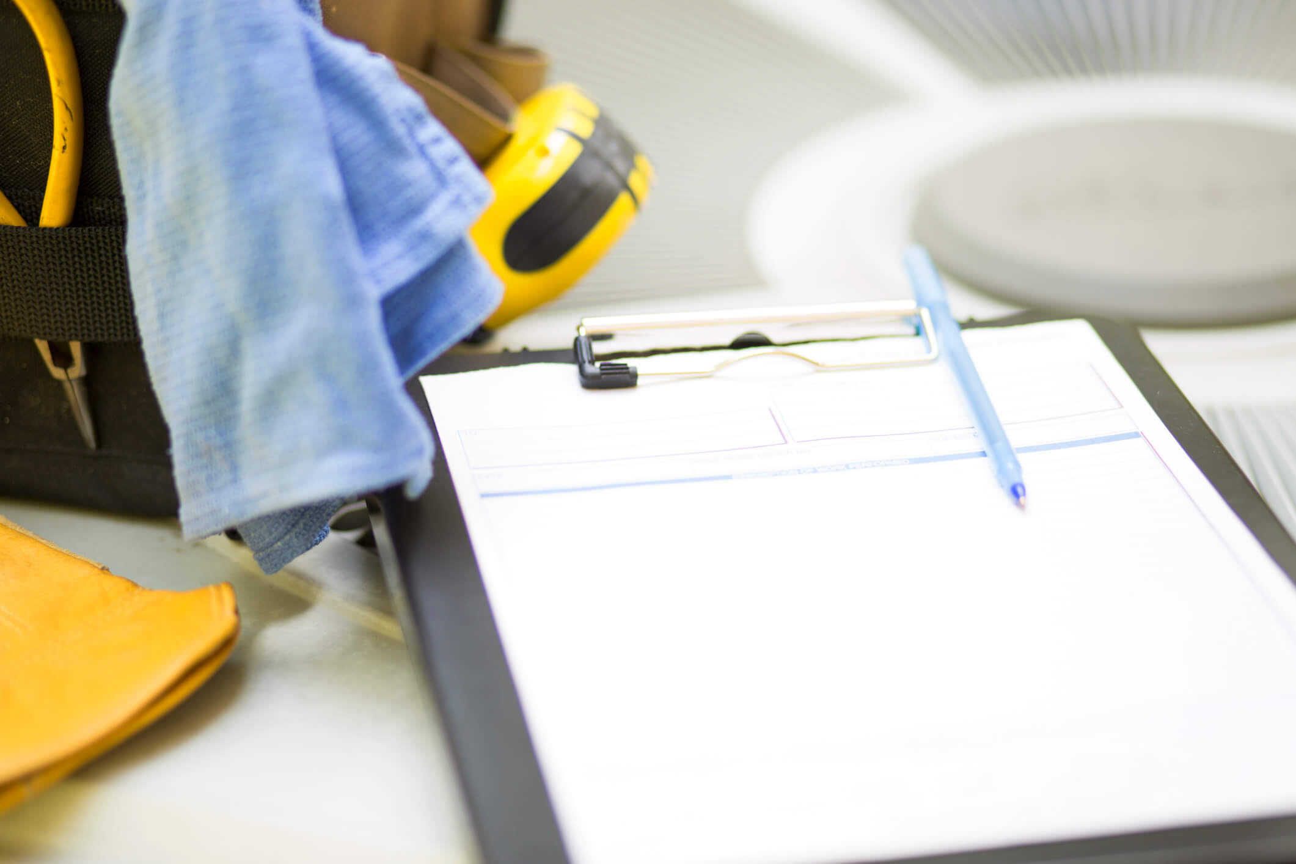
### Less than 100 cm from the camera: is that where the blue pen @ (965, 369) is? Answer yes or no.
yes

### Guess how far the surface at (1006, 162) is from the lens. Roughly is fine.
The surface at (1006, 162) has a depth from the camera of 61 cm.

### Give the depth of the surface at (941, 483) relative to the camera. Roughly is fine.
The camera is separated from the surface at (941, 483) by 39 cm.

